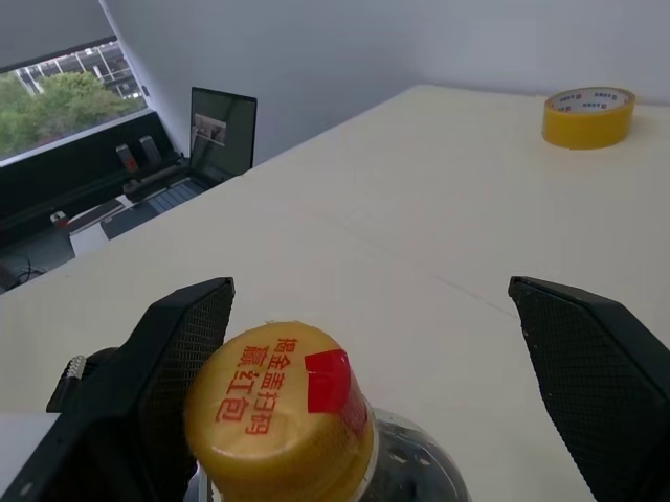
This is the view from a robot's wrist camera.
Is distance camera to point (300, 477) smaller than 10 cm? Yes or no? yes
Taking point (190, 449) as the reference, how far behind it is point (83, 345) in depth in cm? The distance from the camera to point (83, 345) exceeds that to point (190, 449) by 29.0 cm.
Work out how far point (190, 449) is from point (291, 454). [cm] As the crow flies, point (190, 449) to point (291, 454) is 1.9 cm.
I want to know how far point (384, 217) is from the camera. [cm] Point (384, 217) has a depth from the camera of 43.0 cm.
